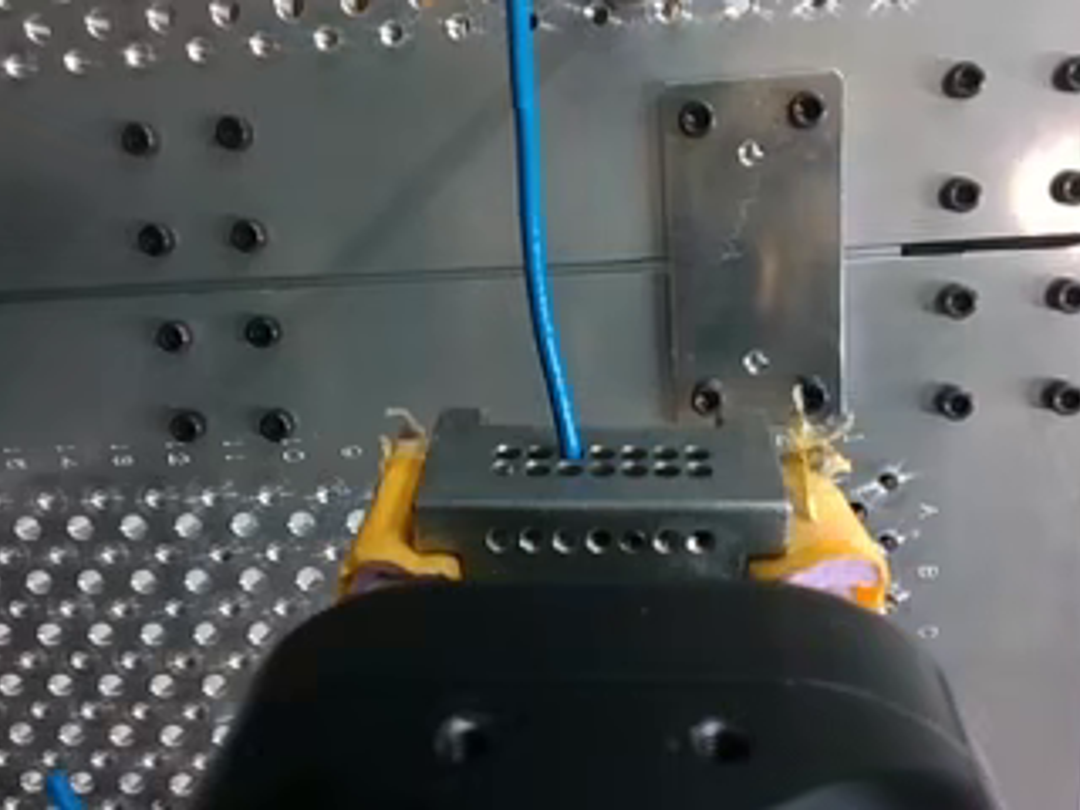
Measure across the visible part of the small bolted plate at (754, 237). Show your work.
True size ≈ 5.1 cm
Edges: (666, 248), (842, 248)
Apparent size = 842 - 666 = 176 px
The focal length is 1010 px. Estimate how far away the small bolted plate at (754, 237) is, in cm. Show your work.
Distance from the camera = focal length * true size / apparent size = 1010 * 5.1 / 176 = 29.3 cm
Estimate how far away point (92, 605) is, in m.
0.362
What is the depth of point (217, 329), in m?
0.331
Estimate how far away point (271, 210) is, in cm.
31.9
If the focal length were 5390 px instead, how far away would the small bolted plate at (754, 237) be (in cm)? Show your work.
Distance from the camera = focal length * true size / apparent size = 5390 * 5.1 / 176 = 156.2 cm
